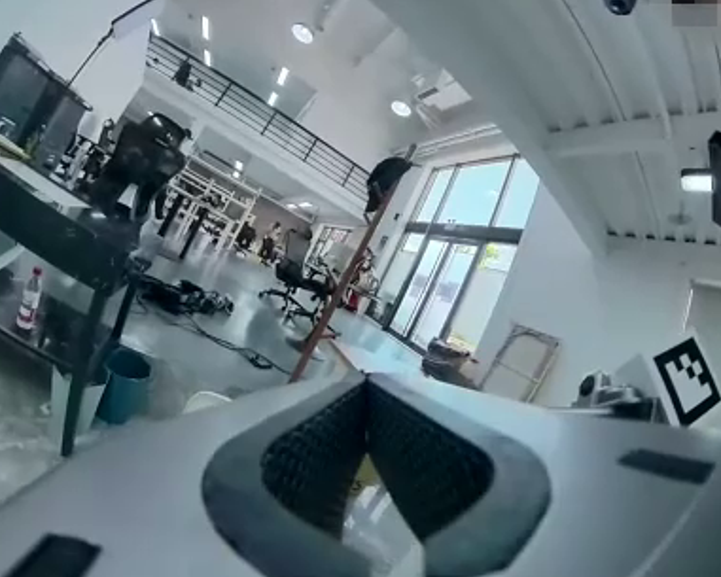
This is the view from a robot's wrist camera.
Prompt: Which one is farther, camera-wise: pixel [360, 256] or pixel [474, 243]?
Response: pixel [474, 243]

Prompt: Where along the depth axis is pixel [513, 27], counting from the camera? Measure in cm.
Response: 118

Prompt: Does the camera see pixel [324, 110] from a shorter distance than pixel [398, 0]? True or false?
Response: false

